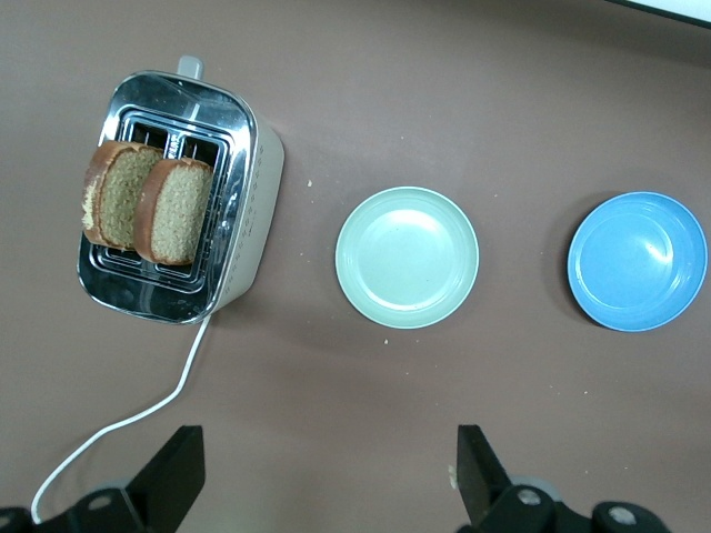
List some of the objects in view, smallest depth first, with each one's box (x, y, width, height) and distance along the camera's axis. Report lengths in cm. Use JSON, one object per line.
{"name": "bread slice", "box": [82, 141, 80, 109], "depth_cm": 39.3}
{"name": "bread slice", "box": [134, 158, 79, 107], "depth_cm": 40.7}
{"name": "silver toaster", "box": [78, 57, 205, 266], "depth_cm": 42.0}
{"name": "blue plate", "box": [568, 192, 140, 140], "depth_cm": 61.1}
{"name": "mint green plate", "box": [336, 187, 143, 142], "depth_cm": 61.4}

